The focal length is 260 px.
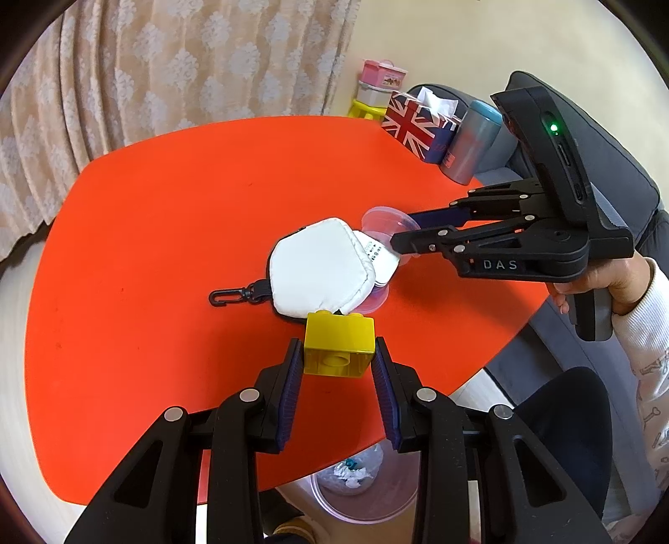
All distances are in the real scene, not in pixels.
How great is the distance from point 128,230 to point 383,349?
277 millimetres

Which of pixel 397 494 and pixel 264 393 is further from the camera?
pixel 397 494

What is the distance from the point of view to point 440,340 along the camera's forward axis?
21.1 centimetres

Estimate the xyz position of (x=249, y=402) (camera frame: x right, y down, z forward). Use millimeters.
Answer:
(-28, 38, 73)

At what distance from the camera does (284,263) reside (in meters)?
0.195

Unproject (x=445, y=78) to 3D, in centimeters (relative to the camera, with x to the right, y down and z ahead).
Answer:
(61.2, -116.8, 102.0)

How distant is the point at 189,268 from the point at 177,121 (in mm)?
1021

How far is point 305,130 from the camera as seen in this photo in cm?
40.3

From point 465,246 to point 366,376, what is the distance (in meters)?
0.113

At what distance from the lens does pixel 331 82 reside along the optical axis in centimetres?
104.0

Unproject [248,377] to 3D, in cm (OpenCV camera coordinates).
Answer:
(-6.1, 6.4, 16.1)

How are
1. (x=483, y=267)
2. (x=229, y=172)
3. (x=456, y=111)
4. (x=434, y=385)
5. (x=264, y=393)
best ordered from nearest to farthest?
(x=264, y=393)
(x=483, y=267)
(x=434, y=385)
(x=229, y=172)
(x=456, y=111)

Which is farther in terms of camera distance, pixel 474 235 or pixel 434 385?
pixel 434 385

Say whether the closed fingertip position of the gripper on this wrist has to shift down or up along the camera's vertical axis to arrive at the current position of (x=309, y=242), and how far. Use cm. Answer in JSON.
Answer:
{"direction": "up", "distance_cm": 6.6}

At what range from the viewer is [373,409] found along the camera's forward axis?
0.166 meters

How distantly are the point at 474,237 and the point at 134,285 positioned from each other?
0.873 feet

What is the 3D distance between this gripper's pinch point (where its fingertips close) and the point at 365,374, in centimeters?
6.2

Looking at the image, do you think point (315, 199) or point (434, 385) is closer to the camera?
point (434, 385)

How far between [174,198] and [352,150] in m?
0.283

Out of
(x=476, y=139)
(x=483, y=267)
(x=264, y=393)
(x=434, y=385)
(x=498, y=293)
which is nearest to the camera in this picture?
(x=264, y=393)

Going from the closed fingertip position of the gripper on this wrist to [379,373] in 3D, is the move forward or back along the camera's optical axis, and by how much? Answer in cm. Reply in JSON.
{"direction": "back", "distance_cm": 3.1}

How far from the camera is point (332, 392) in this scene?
0.550ft

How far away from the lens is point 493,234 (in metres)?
0.134

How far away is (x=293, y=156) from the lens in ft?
1.110

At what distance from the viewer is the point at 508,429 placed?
5.5 centimetres

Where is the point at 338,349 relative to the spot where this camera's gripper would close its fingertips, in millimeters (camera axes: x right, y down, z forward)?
(0, -6, -21)
